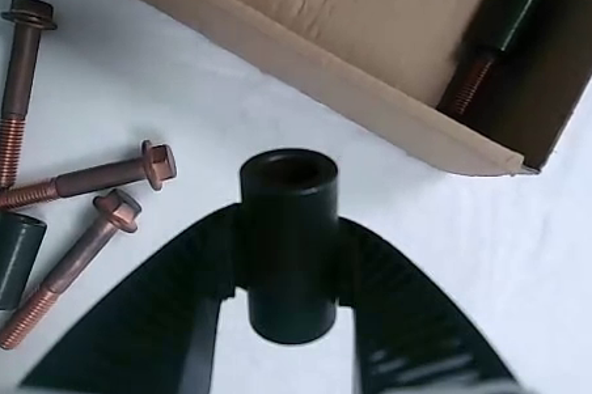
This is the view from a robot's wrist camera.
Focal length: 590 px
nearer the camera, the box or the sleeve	The sleeve.
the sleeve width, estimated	0.8 inches.
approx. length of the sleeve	1.7 inches.
